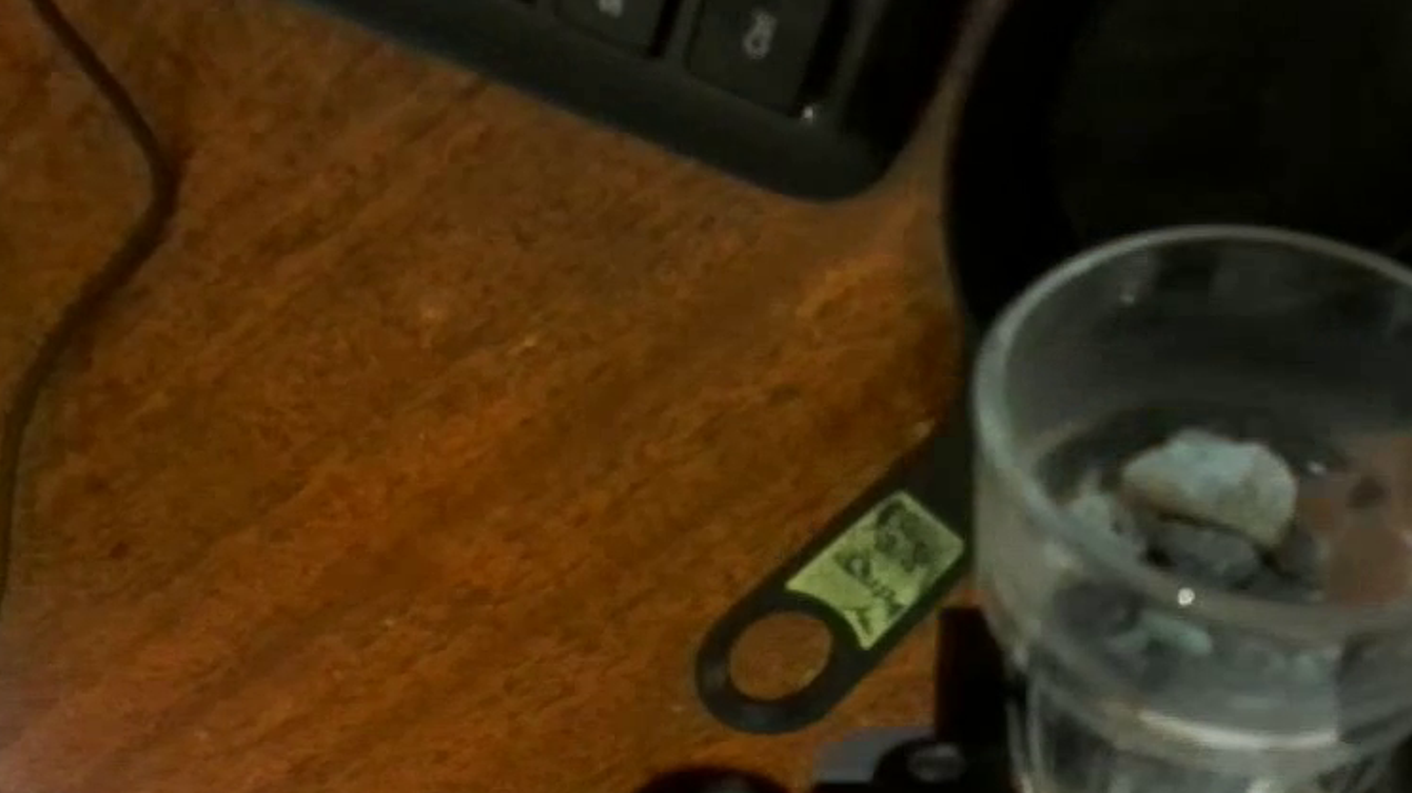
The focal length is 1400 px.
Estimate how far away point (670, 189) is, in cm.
22.5
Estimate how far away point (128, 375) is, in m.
0.260
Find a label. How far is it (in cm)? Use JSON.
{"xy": [874, 567], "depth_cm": 21.1}
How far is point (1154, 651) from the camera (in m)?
0.126
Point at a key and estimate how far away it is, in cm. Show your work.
Location: (762, 21)
Edges: (702, 3), (832, 56)
Size in the image = sqrt((832 - 702)^2 + (56 - 3)^2) = 140 px
Real size: about 1.9 cm
Depth = focal length * real size / size in the image = 1400 * 1.9 / 140 = 19.0 cm
